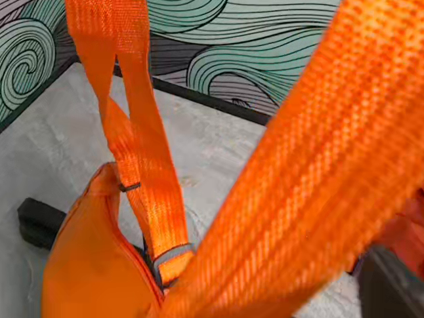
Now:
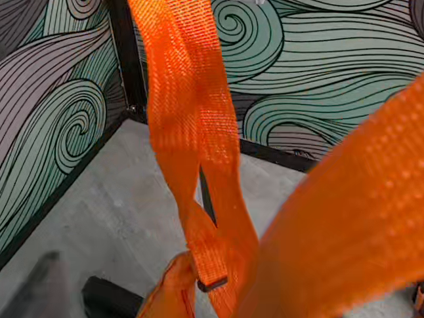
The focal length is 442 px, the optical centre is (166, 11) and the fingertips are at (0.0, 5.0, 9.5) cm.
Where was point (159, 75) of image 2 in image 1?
out of view
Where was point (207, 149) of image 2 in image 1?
[121, 39]
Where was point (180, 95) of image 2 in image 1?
out of view
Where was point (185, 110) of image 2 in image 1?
out of view
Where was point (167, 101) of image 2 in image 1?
out of view
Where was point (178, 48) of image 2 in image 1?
out of view
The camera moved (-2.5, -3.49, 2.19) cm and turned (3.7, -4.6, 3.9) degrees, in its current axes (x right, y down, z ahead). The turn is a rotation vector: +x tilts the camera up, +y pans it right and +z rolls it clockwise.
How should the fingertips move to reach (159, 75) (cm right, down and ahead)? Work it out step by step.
Same point in image 1: out of view, so can't triangulate
Estimated depth ~ 18.4 cm
Right of the camera ~ -0.3 cm
Down from the camera ~ 2.5 cm
Offset = (right, down, depth) - fingertips = (-0.3, 2.5, 18.4) - (0.0, 5.0, 9.5) = (-0.3, -2.5, 8.9) cm
If I closed now, would that point be between the fingertips? no
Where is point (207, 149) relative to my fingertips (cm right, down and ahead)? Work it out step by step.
Same point in image 1: (121, 39)
Lens distortion: small, but non-square pixels can throw off triangulation
Estimated depth ~ 20.1 cm
Right of the camera ~ 1.9 cm
Down from the camera ~ 5.9 cm
Offset = (right, down, depth) - fingertips = (1.9, 5.9, 20.1) - (0.0, 5.0, 9.5) = (1.9, 0.9, 10.6) cm
If I closed now, would that point be between the fingertips? no
